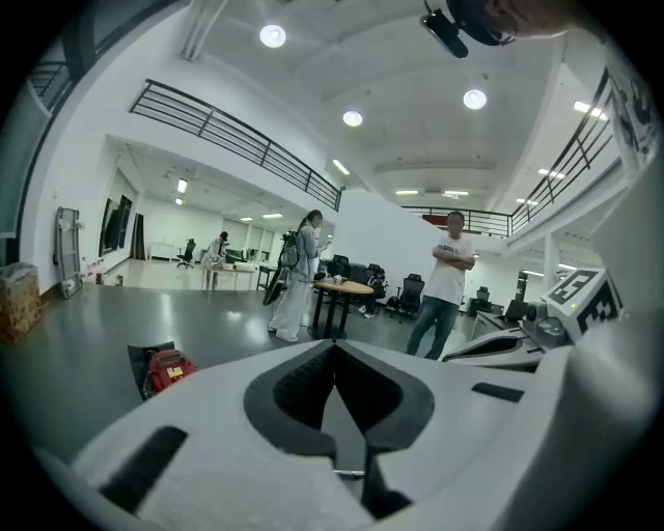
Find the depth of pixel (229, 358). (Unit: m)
Depth: 1.137 metres.
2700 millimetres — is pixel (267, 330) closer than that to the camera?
yes
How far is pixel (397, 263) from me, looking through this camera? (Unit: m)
The camera is 4.169 metres from pixel (397, 263).
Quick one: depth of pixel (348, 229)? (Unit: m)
It's 5.122 metres away.
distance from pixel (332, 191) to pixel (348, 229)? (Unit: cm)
Close to 171.2 centimetres.
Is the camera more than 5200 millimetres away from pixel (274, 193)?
no
